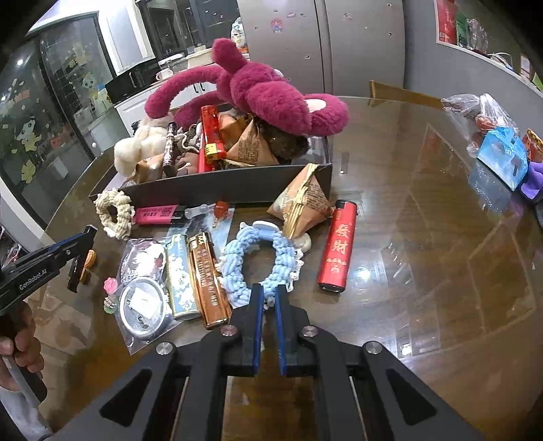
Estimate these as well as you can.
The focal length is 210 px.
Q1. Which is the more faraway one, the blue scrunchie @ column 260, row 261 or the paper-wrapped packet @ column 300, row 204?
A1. Probably the blue scrunchie.

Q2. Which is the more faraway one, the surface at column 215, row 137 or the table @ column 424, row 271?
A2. Probably the surface at column 215, row 137.

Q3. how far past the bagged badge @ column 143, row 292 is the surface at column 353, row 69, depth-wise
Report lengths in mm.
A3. The surface at column 353, row 69 sits 660 millimeters further back.

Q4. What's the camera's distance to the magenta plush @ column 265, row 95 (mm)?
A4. Somewhere near 160 millimeters.

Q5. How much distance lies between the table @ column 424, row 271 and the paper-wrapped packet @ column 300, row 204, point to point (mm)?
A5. roughly 116 millimeters

